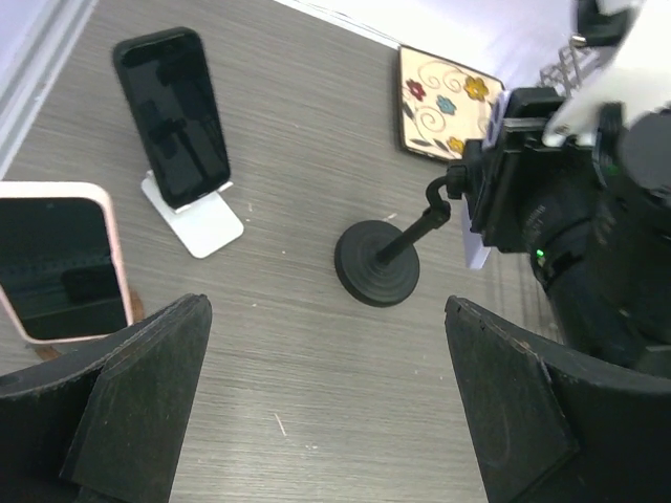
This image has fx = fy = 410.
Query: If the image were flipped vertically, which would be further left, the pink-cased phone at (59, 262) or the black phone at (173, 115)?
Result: the pink-cased phone
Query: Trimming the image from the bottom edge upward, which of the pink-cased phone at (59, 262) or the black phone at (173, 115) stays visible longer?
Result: the black phone
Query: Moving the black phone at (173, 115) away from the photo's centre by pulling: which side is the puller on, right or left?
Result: left
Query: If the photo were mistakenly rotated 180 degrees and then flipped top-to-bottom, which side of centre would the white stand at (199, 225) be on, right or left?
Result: right
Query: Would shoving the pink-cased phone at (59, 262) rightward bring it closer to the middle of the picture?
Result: yes
